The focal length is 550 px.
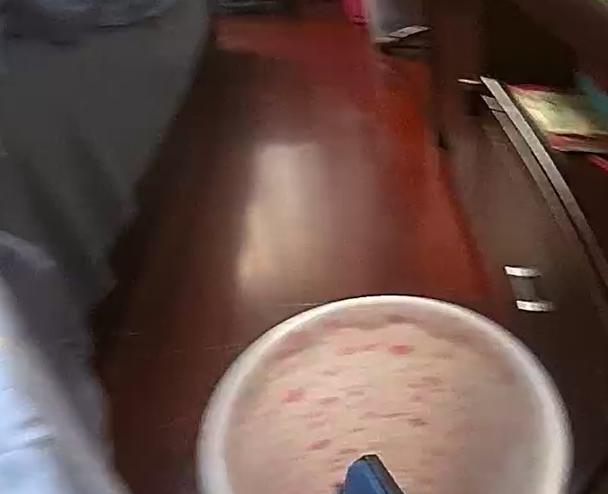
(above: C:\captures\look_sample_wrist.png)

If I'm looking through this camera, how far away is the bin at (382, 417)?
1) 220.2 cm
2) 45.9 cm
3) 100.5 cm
2
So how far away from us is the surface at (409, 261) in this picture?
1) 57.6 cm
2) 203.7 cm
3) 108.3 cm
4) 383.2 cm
3
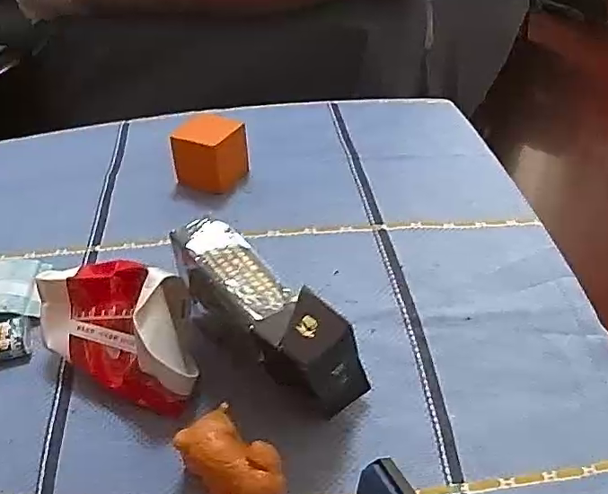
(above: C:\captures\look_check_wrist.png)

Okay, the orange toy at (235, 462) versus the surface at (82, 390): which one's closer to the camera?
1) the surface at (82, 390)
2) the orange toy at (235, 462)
2
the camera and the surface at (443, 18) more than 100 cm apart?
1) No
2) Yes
1
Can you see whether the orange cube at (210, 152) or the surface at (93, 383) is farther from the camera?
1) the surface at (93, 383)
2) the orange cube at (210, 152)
2
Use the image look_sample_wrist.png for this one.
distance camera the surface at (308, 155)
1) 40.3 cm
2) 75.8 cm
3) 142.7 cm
3
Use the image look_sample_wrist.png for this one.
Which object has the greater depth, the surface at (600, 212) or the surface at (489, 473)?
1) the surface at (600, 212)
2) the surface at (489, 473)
1
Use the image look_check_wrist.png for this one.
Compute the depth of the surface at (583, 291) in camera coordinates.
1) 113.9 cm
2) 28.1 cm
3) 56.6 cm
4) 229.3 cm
2
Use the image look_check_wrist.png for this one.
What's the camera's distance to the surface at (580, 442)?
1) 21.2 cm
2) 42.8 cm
1
